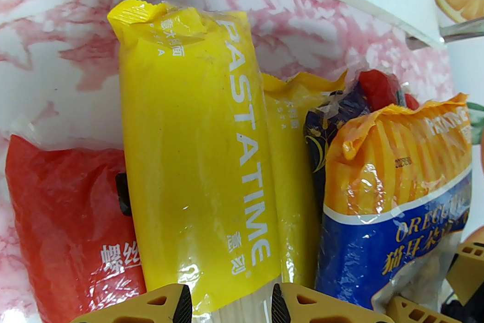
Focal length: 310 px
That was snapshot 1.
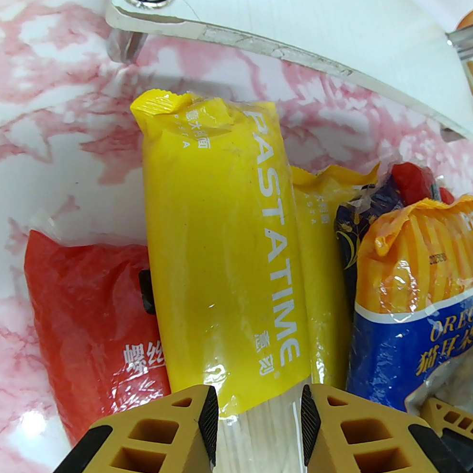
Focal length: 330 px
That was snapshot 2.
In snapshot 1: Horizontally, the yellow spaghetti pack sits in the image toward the right.
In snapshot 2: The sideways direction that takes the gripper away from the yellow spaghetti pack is left.
